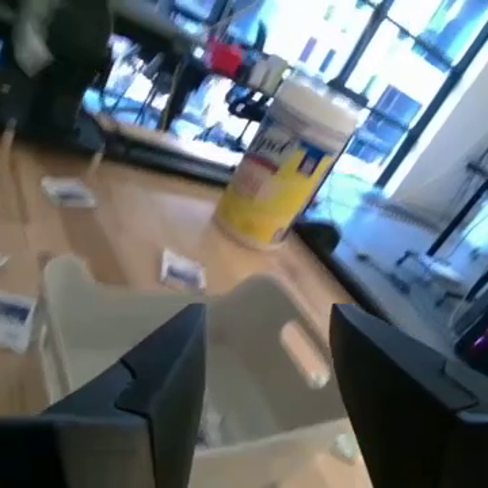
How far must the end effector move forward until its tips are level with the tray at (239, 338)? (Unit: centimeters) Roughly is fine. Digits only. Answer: 23
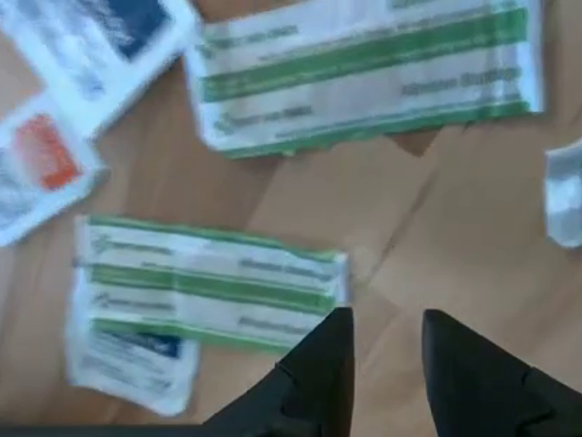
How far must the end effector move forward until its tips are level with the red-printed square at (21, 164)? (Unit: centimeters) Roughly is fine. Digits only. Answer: 5
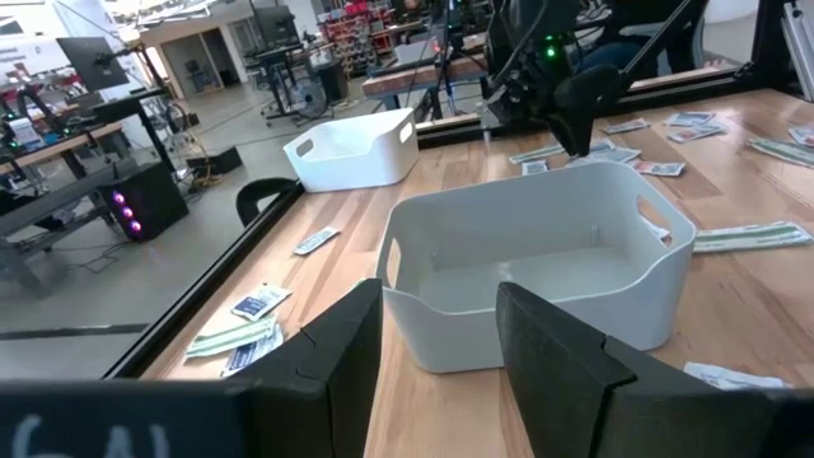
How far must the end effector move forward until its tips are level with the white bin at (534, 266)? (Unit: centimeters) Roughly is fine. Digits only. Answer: 24
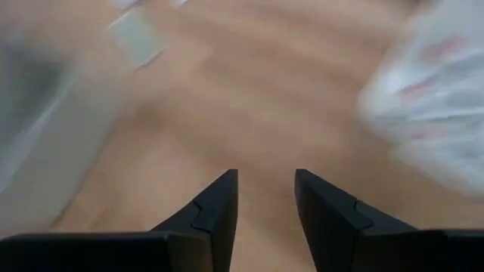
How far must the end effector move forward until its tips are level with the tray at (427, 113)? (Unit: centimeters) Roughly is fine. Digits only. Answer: 12
